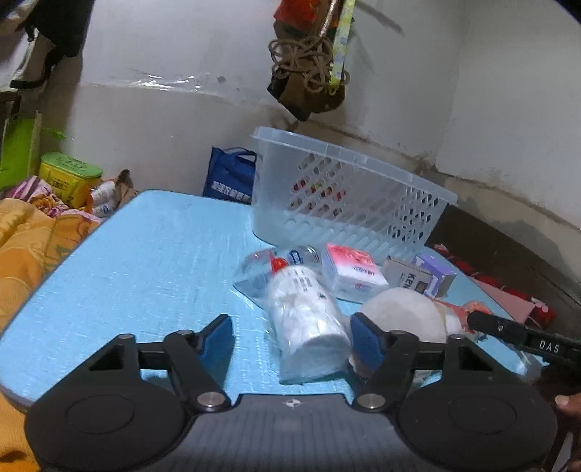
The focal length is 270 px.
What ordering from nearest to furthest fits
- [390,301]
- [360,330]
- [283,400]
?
[283,400], [360,330], [390,301]

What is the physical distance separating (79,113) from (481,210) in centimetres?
185.3

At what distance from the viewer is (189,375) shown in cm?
7.1

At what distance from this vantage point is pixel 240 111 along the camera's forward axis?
977mm

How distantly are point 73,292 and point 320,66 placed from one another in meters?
0.94

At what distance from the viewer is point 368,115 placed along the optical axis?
44.71 inches

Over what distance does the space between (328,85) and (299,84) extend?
9.7 centimetres

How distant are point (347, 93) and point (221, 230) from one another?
108.0 centimetres

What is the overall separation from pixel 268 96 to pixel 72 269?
1.06 metres

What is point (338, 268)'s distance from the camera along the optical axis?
247 millimetres

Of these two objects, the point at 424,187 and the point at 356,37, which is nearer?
the point at 424,187

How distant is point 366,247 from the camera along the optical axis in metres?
0.34

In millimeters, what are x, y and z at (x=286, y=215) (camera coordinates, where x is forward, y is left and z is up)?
(301, 4, 46)

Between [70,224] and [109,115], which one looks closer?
[70,224]

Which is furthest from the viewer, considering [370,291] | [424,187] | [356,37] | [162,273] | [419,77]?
[419,77]

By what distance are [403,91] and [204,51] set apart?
96.8 cm

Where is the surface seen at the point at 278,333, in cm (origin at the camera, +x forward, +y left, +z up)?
(14.8, 0.6, -4.3)

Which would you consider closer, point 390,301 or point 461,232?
point 390,301

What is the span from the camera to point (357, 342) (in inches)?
5.01

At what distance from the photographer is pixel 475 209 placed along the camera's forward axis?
1095mm

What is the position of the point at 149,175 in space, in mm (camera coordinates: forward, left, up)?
(979, 578, 335)

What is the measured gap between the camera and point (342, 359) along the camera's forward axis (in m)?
0.14

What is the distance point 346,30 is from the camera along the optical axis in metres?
0.68
